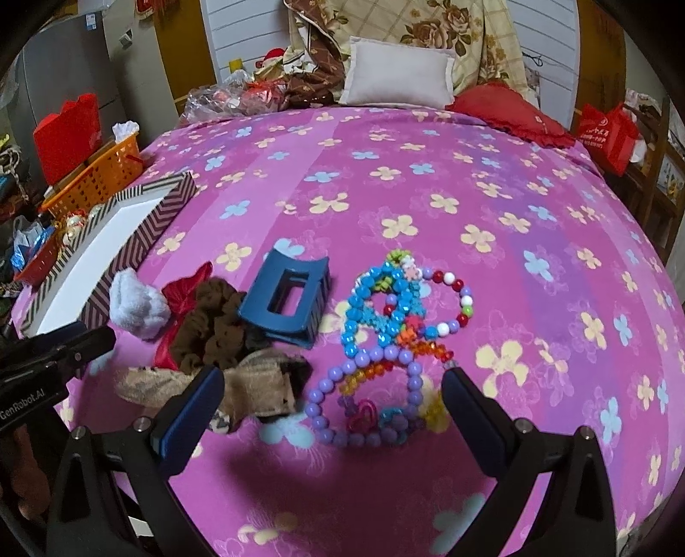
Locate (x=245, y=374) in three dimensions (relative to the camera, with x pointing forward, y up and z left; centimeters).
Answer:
(12.6, -4.2, 4.4)

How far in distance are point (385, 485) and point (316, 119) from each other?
0.67m

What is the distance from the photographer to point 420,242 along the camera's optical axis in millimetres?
232

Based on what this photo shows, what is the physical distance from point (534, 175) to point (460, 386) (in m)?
0.46

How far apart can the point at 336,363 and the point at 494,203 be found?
27.4 cm

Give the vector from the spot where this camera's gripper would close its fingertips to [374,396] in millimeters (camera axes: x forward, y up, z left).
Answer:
(23, -27, -26)

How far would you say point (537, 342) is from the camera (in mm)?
155

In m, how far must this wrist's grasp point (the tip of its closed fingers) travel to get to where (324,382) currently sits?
0.03

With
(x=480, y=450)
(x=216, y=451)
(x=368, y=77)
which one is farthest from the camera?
(x=368, y=77)

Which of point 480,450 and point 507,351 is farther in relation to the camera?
point 507,351

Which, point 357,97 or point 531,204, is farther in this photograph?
point 357,97

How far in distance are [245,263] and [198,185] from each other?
0.25m

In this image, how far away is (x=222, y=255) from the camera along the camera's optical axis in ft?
0.82

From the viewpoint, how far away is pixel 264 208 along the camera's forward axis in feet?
0.96

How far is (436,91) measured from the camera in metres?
0.65

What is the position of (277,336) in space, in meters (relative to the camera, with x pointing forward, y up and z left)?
(0.171, -0.029, 0.036)

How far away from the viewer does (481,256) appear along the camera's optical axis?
214 mm

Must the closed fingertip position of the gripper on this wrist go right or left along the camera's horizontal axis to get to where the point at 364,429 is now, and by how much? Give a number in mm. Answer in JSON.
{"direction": "right", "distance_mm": 19}

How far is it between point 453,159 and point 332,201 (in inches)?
9.20

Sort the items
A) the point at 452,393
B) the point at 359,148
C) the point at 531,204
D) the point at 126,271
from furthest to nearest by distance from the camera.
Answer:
the point at 359,148 > the point at 531,204 > the point at 126,271 > the point at 452,393

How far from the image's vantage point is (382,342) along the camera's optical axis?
0.16 meters

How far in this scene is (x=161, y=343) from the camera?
6.61 inches

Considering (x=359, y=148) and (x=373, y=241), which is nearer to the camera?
(x=373, y=241)

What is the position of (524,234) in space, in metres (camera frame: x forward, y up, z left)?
(0.230, 0.066, -0.217)

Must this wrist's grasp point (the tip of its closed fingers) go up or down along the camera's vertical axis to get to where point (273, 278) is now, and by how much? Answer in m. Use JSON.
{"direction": "up", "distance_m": 0.047}

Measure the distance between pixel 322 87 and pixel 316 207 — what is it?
2.517 feet

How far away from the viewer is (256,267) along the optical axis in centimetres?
23.2
